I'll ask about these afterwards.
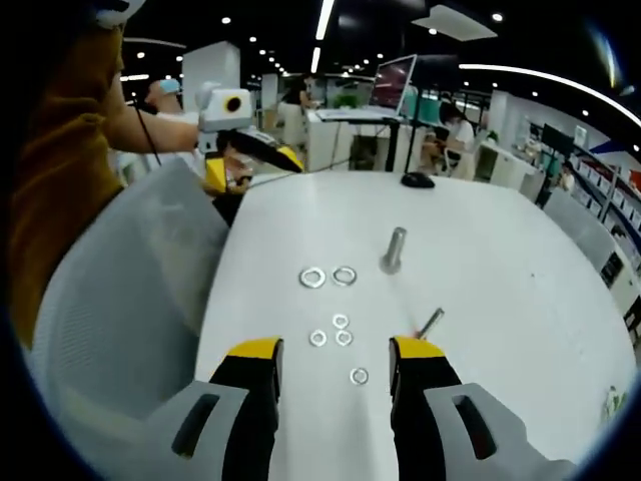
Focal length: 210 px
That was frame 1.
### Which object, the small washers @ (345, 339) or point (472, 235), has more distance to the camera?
point (472, 235)

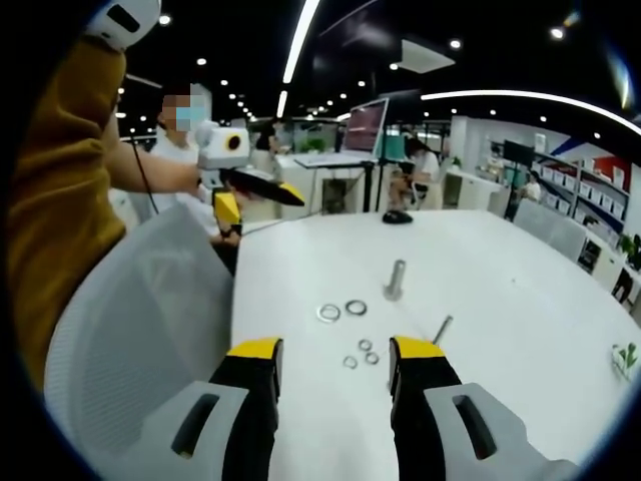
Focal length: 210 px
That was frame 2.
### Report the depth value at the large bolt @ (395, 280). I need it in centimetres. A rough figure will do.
32

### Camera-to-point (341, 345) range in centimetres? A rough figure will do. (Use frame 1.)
21

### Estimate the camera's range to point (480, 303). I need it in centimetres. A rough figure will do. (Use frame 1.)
25

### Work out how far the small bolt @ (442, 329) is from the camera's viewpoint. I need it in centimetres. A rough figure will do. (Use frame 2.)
22

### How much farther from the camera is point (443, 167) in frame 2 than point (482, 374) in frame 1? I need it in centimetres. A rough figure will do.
167

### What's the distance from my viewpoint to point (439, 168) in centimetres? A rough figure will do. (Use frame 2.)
180

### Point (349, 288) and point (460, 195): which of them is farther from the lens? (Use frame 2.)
point (460, 195)

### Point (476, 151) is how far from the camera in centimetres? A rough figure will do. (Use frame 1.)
155

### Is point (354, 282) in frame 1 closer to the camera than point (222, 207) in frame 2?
No.

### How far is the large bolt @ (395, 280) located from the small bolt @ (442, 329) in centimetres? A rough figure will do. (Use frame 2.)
12

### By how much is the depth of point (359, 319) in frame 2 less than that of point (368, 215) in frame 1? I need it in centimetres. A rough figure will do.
12

